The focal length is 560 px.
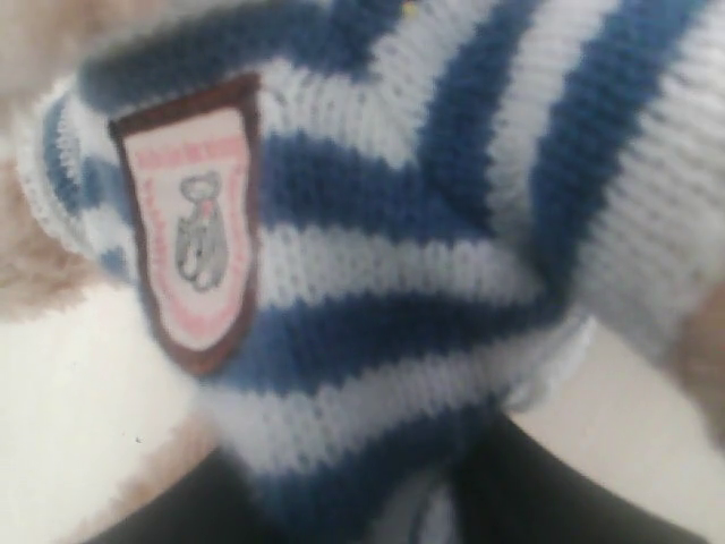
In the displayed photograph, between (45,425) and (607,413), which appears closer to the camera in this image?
(607,413)

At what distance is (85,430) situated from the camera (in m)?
0.317

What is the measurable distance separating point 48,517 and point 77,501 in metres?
0.037

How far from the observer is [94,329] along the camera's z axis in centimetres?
29.3

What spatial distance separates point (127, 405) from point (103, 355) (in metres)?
0.029

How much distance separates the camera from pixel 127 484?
0.316 metres

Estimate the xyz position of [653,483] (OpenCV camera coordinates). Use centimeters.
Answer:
(10.6, 8.5, 20.3)

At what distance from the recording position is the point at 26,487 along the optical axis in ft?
1.170

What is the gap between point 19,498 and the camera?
0.363m

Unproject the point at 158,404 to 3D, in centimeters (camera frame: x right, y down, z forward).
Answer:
(-10.5, 8.2, 29.2)

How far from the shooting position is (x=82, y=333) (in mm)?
298

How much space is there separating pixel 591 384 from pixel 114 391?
0.237 metres

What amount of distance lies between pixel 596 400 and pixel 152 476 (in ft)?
0.770

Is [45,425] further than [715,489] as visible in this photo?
Yes

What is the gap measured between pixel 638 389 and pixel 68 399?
0.288 m

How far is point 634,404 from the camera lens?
19.9 centimetres

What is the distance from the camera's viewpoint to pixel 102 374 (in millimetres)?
300

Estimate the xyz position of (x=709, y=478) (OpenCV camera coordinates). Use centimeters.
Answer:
(12.1, 8.0, 19.5)

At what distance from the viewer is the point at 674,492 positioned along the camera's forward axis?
20.1 centimetres
